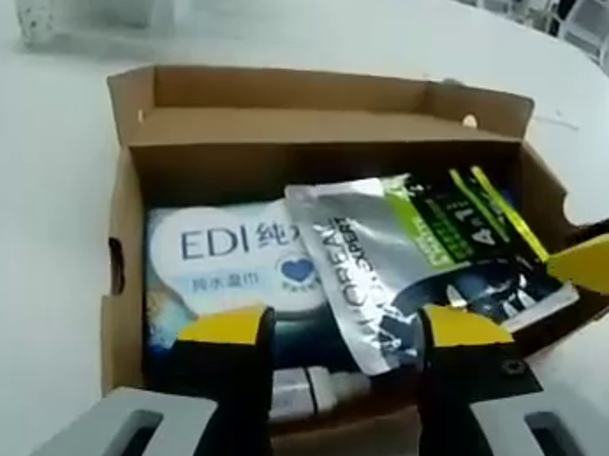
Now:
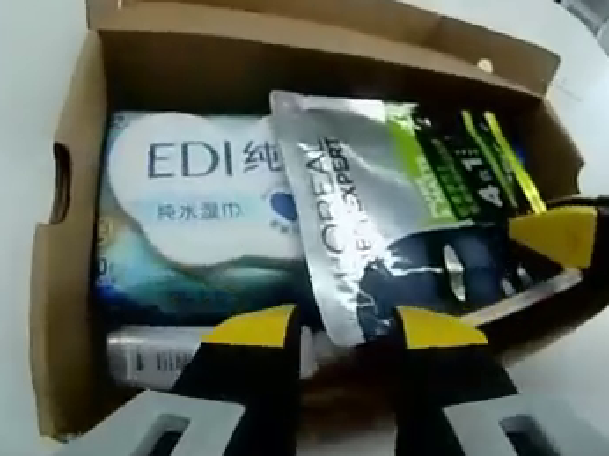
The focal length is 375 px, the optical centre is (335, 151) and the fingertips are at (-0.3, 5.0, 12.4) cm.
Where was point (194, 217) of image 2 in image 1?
[222, 286]
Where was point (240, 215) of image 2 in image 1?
[258, 281]
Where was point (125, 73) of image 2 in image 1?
[155, 177]
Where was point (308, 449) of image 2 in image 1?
out of view
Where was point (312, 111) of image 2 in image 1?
[321, 198]
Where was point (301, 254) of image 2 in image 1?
[322, 308]
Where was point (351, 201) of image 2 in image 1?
[362, 264]
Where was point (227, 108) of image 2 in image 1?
[241, 198]
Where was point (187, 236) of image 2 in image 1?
[218, 301]
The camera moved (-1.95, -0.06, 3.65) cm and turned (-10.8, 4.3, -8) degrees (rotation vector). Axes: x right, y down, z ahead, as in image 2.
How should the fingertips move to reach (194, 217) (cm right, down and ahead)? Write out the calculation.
Match in image 1: (222, 286)
Lens distortion: too large to triangulate
Depth by eye: about 13.5 cm
Right of the camera: about -5.4 cm
Down from the camera: about 2.5 cm
From the fingertips = (right, down, depth) - fingertips = (-5.4, 2.5, 13.5) - (-0.3, 5.0, 12.4) = (-5.1, -2.5, 1.1) cm
Between the fingers? no
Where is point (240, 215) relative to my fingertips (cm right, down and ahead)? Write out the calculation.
Match in image 1: (258, 281)
Lens distortion: too large to triangulate
Depth by eye: about 14.1 cm
Right of the camera: about -3.7 cm
Down from the camera: about 2.5 cm
From the fingertips = (right, down, depth) - fingertips = (-3.7, 2.5, 14.1) - (-0.3, 5.0, 12.4) = (-3.4, -2.5, 1.7) cm
Between the fingers? no
